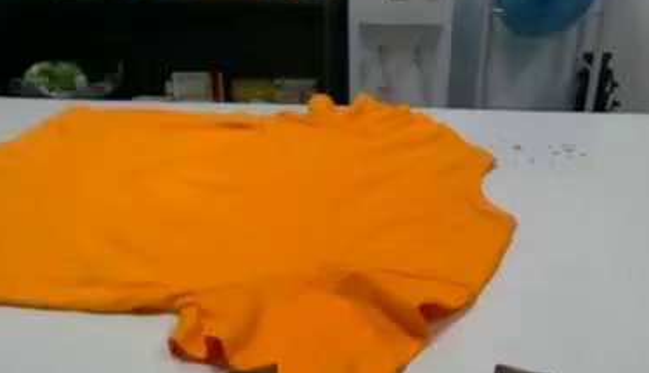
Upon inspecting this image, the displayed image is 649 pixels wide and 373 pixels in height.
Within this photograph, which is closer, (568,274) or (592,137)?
(568,274)

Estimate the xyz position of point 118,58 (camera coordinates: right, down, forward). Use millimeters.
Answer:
(-767, -476, 2240)

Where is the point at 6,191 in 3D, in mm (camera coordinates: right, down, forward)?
(-290, 6, 539)

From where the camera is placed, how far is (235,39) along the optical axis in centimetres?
214.1

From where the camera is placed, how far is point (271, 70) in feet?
7.084

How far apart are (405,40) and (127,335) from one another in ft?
4.887

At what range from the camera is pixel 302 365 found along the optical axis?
0.303 meters

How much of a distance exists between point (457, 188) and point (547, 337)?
0.214m

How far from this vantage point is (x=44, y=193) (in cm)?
53.3

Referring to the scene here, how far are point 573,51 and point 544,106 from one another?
0.208m

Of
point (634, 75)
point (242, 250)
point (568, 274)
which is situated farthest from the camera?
point (634, 75)

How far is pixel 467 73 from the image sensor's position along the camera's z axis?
204.1 centimetres

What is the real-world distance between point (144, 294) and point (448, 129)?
1.385 feet

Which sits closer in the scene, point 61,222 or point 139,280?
point 139,280

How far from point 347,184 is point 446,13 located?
1246 millimetres

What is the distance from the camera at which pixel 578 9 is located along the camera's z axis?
1.537m

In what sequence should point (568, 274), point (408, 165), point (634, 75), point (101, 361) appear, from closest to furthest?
point (101, 361) < point (568, 274) < point (408, 165) < point (634, 75)

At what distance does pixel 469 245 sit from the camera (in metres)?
0.419

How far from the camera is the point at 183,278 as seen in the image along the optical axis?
38.7 cm

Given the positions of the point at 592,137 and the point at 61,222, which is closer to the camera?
the point at 61,222

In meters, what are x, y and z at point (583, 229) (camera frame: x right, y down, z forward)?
(0.211, 0.035, 0.447)

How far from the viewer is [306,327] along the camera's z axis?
331mm

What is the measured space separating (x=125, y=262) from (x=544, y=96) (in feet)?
6.255
